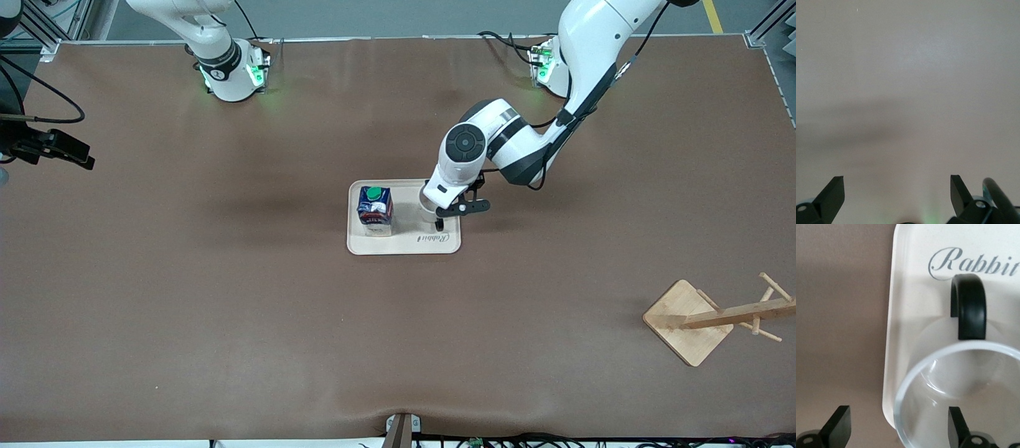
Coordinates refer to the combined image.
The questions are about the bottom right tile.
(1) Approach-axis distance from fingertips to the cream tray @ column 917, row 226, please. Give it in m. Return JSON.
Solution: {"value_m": 0.033}
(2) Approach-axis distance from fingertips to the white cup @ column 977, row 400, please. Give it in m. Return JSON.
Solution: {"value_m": 0.052}
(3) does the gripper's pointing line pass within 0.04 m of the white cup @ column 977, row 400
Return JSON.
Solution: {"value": false}
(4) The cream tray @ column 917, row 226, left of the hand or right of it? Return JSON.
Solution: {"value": "right"}
